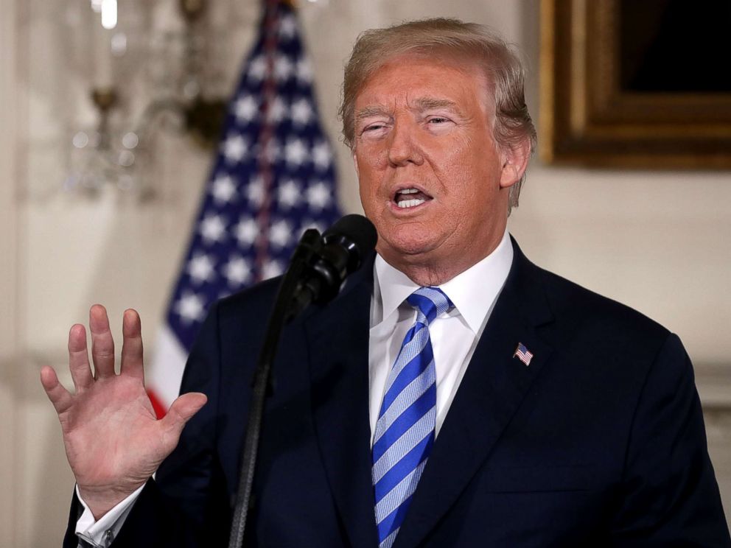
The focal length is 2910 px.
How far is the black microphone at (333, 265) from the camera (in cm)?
257.0
